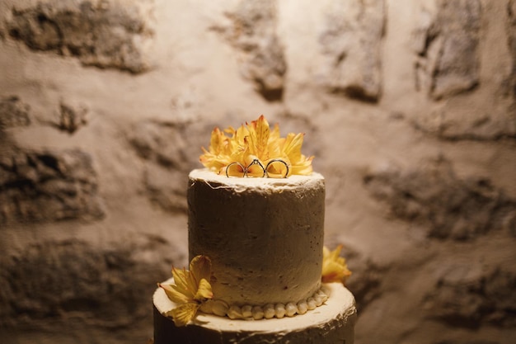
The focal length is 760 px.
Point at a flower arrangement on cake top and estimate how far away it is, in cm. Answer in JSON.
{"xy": [255, 152], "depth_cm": 72.8}
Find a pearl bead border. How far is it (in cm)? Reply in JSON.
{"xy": [265, 308], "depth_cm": 70.2}
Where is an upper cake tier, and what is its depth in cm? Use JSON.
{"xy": [259, 235], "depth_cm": 68.9}
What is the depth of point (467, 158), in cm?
92.5
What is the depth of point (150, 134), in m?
0.88
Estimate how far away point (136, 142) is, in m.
0.88
